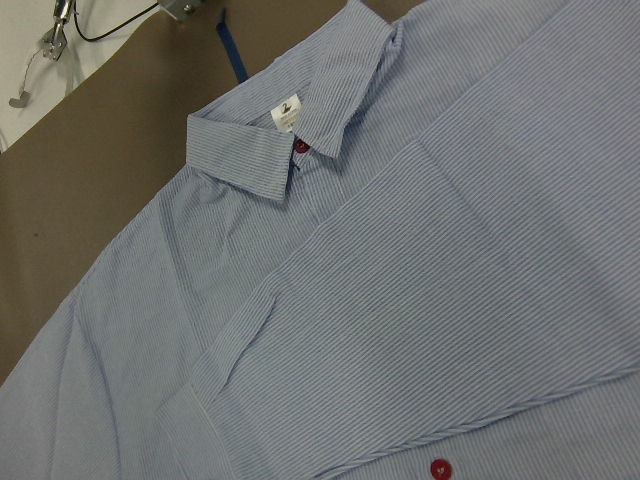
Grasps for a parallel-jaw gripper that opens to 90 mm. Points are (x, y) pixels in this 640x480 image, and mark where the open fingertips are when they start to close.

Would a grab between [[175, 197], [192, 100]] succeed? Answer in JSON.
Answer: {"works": false, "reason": "slips"}

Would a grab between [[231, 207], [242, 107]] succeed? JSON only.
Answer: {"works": true}

